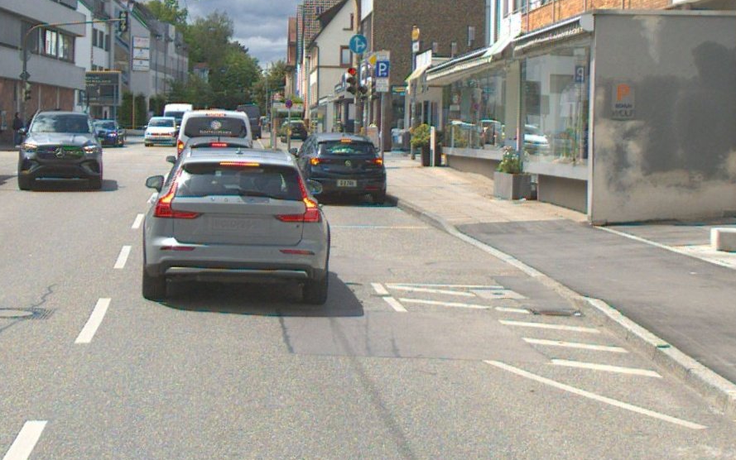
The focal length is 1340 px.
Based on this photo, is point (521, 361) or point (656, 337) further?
point (656, 337)

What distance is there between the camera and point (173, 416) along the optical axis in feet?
25.1

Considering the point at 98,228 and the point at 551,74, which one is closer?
the point at 98,228

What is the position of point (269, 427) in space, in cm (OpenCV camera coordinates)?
(-54, 103, 734)

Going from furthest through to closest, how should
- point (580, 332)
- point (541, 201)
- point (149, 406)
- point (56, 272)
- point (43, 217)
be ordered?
point (541, 201)
point (43, 217)
point (56, 272)
point (580, 332)
point (149, 406)

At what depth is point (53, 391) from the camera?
26.7 ft

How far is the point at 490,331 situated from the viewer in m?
11.9

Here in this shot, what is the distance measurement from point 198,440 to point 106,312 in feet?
17.5

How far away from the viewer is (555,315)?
13.2 metres

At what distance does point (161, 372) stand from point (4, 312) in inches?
136

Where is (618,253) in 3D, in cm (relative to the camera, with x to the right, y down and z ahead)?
(341, 30, 1862)

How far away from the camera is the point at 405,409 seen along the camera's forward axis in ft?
26.4

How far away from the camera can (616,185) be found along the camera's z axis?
22684 millimetres

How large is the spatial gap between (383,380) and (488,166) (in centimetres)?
2558

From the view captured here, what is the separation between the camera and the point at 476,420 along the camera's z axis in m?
7.82

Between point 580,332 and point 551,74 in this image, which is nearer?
point 580,332

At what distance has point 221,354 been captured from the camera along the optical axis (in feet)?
32.3

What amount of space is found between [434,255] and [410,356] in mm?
8860

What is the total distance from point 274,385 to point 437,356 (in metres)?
1.90

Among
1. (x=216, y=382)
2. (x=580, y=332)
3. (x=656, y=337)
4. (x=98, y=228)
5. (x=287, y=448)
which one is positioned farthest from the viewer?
(x=98, y=228)

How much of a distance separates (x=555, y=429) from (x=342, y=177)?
2074 centimetres

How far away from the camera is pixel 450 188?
32.0m

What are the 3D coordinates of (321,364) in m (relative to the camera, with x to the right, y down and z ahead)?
(-0.34, 0.92, 9.61)
